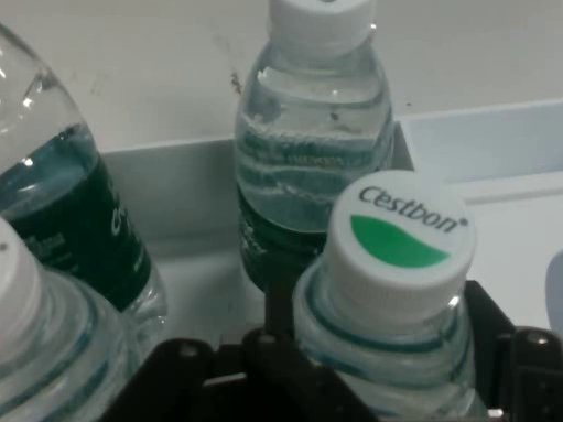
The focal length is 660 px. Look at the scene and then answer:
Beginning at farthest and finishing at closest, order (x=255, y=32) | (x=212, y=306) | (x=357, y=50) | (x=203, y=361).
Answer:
1. (x=255, y=32)
2. (x=212, y=306)
3. (x=357, y=50)
4. (x=203, y=361)

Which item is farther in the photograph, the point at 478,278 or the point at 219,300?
the point at 219,300

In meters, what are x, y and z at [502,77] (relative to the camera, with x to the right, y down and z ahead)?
(0.144, -0.087, 0.439)

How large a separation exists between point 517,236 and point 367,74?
0.109 metres

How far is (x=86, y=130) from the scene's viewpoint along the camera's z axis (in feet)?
0.869

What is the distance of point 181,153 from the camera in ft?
1.012

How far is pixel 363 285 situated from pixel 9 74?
0.159m

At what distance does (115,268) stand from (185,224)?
78mm

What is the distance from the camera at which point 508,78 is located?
17.24 inches

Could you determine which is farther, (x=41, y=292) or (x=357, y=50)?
(x=357, y=50)

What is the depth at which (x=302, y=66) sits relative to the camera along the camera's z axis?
0.684ft

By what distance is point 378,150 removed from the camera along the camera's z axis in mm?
239

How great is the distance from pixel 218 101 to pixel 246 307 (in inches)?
5.91

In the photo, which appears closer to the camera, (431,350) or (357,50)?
(431,350)

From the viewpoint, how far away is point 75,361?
0.173m

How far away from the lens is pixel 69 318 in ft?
0.567

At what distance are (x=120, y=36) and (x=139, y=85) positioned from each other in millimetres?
52

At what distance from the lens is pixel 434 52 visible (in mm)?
453

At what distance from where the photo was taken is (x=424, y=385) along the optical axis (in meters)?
0.156

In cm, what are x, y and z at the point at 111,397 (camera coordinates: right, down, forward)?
(-4.8, 5.2, 18.9)

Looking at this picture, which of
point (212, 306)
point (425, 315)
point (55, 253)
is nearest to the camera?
point (425, 315)

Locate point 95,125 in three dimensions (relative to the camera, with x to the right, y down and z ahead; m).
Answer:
(-0.118, -0.055, 0.420)

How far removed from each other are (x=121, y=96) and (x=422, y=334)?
1.080ft
